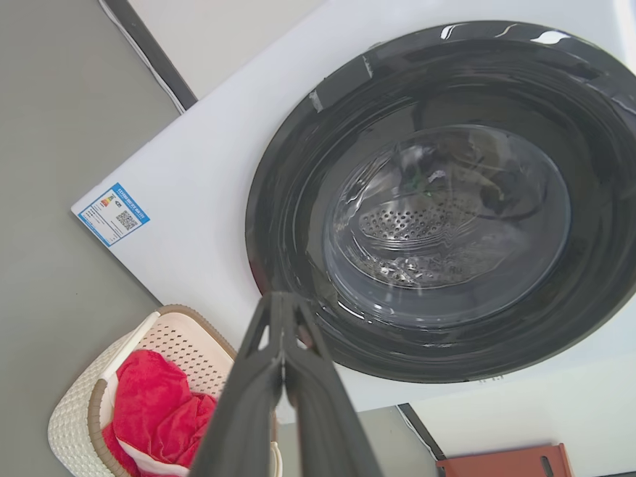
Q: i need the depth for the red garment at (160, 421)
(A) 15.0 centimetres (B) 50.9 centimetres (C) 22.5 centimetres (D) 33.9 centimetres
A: (B) 50.9 centimetres
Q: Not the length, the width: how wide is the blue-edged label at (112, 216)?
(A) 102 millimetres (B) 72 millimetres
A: (B) 72 millimetres
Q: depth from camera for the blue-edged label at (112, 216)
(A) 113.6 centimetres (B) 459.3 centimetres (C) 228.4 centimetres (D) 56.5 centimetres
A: (D) 56.5 centimetres
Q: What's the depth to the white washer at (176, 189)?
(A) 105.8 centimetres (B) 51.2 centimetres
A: (B) 51.2 centimetres
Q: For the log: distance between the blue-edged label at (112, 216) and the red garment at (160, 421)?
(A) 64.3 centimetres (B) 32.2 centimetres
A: (B) 32.2 centimetres
